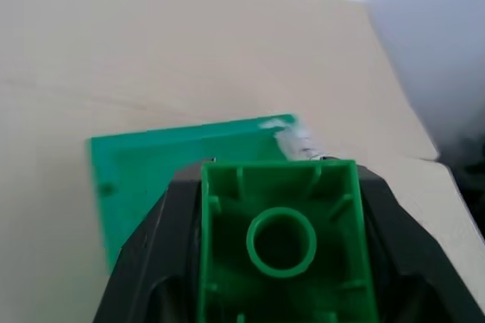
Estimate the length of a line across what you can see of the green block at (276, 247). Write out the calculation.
Actual span ≈ 3.0 cm
Edges: (201, 249), (366, 246)
Apparent span = √((366 − 201)² + (249 − 246)²) = 165 px
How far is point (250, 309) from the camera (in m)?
0.066
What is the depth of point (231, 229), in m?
0.072
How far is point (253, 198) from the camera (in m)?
0.074
